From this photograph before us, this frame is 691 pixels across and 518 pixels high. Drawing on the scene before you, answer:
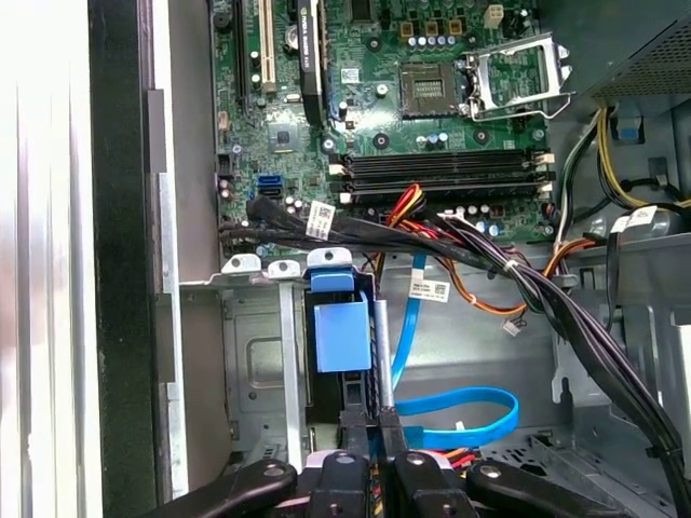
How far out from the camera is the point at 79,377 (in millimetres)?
315

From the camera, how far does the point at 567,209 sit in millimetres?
311

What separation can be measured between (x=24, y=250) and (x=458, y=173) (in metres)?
0.327

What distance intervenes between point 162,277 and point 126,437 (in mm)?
56

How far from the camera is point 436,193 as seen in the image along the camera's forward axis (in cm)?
29.6

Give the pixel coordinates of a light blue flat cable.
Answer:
(466, 438)

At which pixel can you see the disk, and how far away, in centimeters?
[339, 337], 16.6 centimeters

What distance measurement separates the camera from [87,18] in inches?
6.04

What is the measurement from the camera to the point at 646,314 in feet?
0.752

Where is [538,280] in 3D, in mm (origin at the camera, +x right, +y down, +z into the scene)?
(112, 9, 245)

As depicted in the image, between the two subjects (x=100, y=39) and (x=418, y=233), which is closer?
(x=100, y=39)

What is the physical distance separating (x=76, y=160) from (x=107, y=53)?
0.208m

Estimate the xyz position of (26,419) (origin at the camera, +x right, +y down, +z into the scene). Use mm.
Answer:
(-234, 115, 313)

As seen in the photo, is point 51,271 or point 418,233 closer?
point 418,233

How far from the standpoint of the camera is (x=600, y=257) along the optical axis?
10.23 inches

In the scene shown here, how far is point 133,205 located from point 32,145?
248mm

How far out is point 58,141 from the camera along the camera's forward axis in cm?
32.4

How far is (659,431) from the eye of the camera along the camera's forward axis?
0.190 meters

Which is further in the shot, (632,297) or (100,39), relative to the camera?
(632,297)
